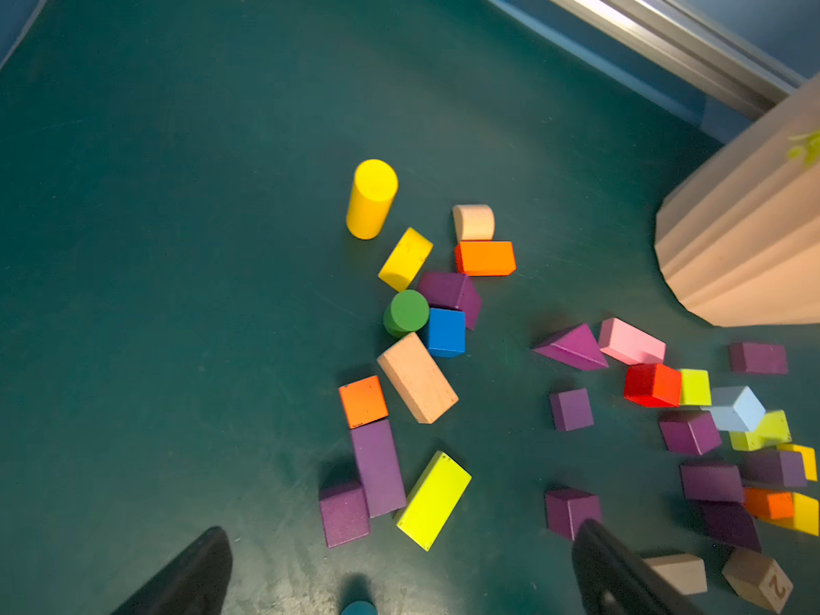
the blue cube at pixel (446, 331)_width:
3.0 centimetres
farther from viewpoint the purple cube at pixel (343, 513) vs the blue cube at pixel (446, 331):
the blue cube
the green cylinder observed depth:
25.6 centimetres
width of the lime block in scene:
3.4 centimetres
